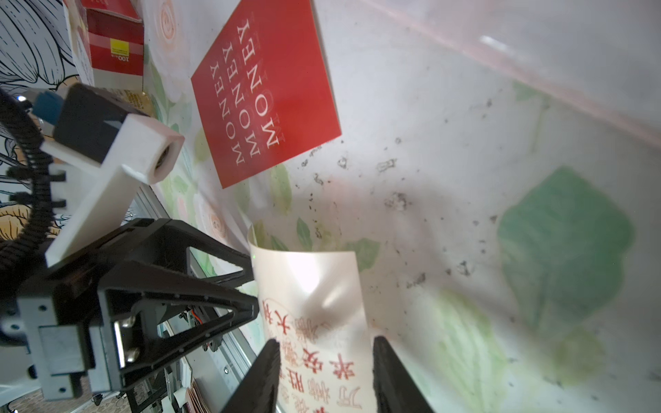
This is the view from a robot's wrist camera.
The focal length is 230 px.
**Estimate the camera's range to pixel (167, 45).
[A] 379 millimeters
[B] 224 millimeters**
[B]

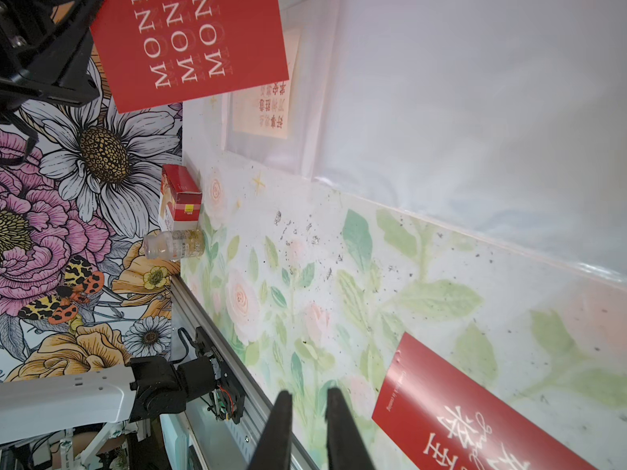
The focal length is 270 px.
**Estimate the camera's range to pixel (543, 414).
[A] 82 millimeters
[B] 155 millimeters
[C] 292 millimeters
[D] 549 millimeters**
[B]

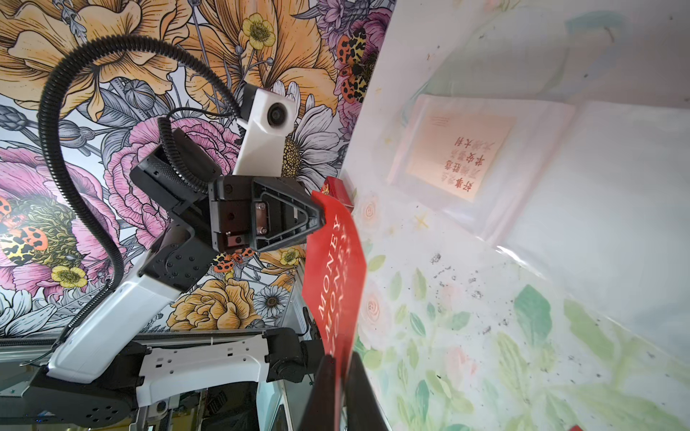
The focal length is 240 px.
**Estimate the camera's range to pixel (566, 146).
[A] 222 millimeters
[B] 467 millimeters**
[A]

